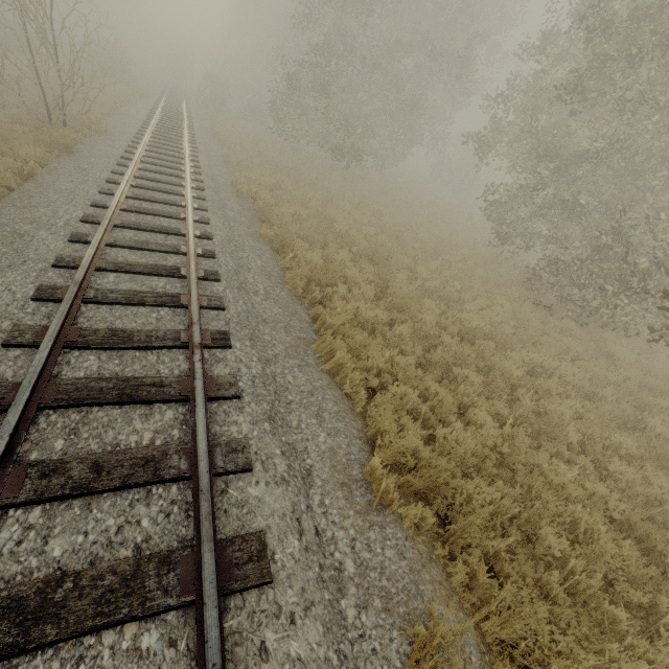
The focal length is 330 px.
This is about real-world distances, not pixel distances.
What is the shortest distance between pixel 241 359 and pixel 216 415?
106 cm

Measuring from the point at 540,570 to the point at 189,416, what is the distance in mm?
4506

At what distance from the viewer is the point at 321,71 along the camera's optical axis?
17.6m

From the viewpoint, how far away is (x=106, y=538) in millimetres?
2607

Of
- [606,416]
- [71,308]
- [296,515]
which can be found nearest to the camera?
[296,515]

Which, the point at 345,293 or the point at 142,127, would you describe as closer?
the point at 345,293

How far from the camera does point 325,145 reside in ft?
68.8

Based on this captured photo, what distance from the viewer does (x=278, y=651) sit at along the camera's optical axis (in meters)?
2.36

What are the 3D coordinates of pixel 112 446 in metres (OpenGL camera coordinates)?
(-2.13, -1.08, -3.21)

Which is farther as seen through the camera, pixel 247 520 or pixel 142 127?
pixel 142 127

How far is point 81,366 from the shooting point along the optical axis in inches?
152

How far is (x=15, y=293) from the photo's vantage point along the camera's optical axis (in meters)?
4.55

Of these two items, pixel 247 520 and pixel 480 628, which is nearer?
pixel 247 520

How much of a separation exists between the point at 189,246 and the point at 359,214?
922 cm

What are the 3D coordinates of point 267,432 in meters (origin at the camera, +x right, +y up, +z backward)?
(-0.78, -1.13, -3.86)

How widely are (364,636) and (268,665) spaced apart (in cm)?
82

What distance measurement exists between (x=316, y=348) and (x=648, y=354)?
11.4 meters

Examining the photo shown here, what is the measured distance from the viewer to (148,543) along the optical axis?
267 cm

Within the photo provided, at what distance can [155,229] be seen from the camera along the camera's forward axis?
723cm

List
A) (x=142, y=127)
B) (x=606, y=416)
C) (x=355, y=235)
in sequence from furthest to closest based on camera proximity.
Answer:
(x=142, y=127), (x=355, y=235), (x=606, y=416)

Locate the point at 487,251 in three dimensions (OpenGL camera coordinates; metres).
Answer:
(7.46, 4.05, -16.30)
